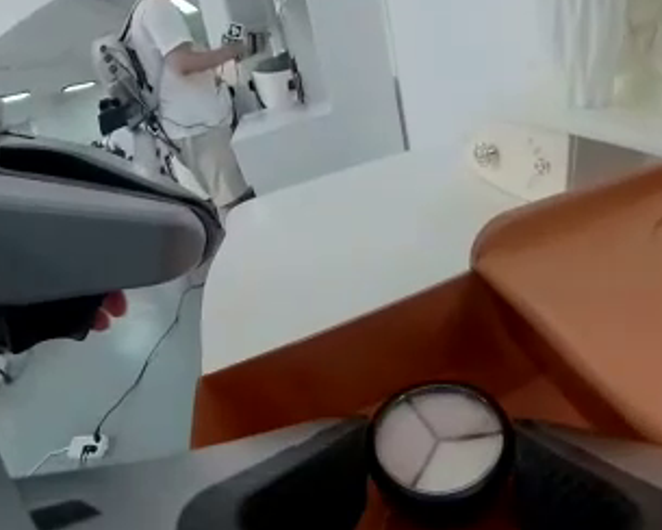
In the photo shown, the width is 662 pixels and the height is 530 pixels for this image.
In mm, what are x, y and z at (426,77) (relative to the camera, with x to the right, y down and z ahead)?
(240, -535, 822)

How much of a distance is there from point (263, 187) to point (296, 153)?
16.4 centimetres

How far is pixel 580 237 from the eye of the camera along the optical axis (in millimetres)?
100

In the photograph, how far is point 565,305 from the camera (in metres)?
0.081

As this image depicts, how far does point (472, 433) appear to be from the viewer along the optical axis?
8.9 centimetres

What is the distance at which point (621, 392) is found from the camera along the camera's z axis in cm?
5.4

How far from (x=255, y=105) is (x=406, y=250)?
2.623 metres

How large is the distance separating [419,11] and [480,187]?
2.351ft

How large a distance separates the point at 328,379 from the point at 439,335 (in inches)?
1.92

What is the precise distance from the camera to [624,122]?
0.484 feet

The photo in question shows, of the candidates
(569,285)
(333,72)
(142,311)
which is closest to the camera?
(569,285)

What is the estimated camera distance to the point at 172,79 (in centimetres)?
123.5

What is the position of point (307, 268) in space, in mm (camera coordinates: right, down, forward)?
(-21, 3, 292)

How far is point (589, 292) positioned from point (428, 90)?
93.1 centimetres

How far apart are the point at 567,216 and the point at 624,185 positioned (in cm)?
4.0

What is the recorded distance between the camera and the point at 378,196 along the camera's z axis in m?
0.365

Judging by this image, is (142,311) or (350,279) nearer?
(350,279)

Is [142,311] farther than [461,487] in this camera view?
Yes

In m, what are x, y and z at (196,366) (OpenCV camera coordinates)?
(-0.562, 0.403, 1.362)

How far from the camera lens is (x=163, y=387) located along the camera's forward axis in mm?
1319

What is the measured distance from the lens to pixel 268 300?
0.274m

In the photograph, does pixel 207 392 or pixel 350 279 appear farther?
pixel 350 279

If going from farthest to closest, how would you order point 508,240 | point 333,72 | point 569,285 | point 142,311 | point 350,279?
point 142,311 → point 333,72 → point 350,279 → point 508,240 → point 569,285
